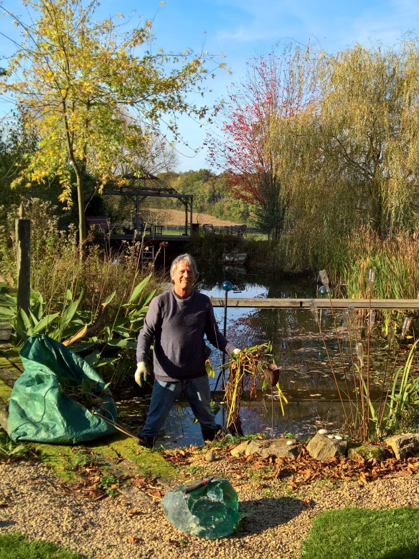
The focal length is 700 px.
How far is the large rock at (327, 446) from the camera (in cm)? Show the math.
Endpoints: (306, 446), (347, 451)
Physical span ≈ 29.5 cm
Apparent span = √((347 − 306)² + (451 − 446)²) = 41 px
Distance = focal length × physical span ÷ apparent span = 700 × 29.5 ÷ 41 = 503.7 cm
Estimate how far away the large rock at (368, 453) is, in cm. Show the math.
Endpoints: (348, 450), (388, 454)
Physical span ≈ 28.8 cm
Apparent span = √((388 − 348)² + (454 − 450)²) = 40 px
Distance = focal length × physical span ÷ apparent span = 700 × 28.8 ÷ 40 = 504.0 cm
